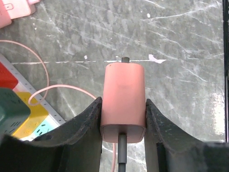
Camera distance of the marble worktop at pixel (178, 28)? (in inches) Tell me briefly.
Roughly 14 inches from the viewpoint.

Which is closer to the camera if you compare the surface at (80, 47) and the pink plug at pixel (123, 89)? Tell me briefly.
Going with the pink plug at pixel (123, 89).

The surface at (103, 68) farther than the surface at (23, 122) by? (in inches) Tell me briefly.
Depth difference is 3 inches.

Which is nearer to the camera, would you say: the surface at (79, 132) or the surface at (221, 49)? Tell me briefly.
Should be the surface at (79, 132).

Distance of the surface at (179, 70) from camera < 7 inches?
no

